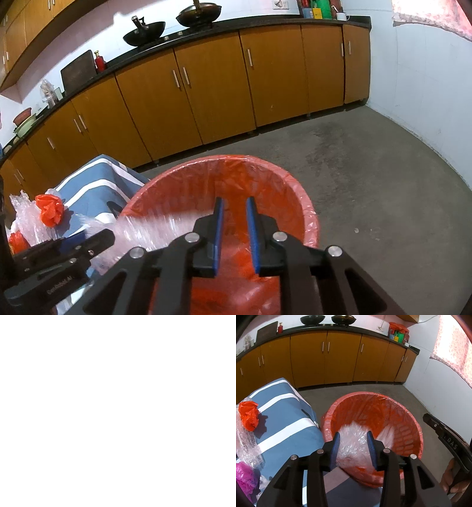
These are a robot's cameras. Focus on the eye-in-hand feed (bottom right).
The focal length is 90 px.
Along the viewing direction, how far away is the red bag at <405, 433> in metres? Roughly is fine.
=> Roughly 0.27 metres.
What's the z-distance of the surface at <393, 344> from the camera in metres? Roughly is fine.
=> The surface at <393, 344> sits about 0.90 metres away.
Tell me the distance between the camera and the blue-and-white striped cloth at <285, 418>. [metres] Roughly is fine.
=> Depth: 0.17 metres.
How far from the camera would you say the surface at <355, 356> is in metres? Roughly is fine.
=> Its depth is about 0.93 metres.
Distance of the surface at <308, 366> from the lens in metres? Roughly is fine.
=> 0.81 metres from the camera.
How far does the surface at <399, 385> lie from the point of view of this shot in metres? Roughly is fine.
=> About 1.59 metres from the camera.
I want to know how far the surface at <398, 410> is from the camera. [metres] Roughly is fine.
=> Roughly 0.30 metres from the viewpoint.
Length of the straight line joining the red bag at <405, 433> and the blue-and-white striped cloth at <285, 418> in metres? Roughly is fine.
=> About 0.36 metres apart.
